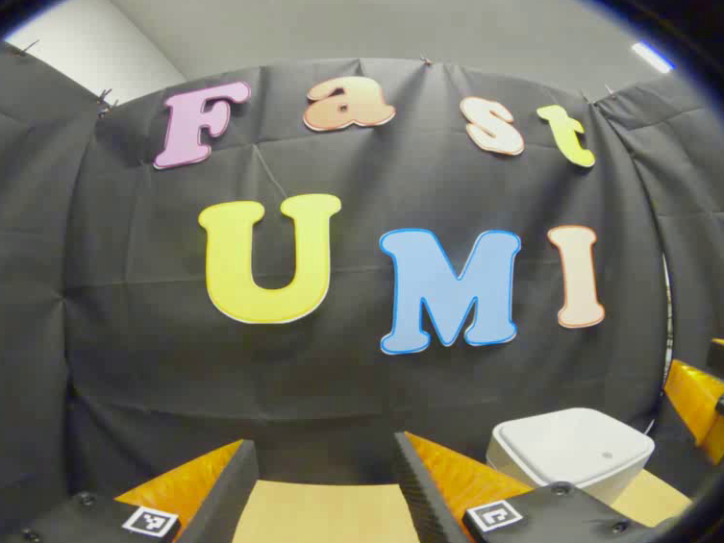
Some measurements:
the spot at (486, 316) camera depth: 61.2 cm.
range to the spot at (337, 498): 52.0 cm.
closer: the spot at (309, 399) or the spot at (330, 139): The spot at (309, 399).
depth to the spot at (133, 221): 58.8 cm.
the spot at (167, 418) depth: 52.0 cm.
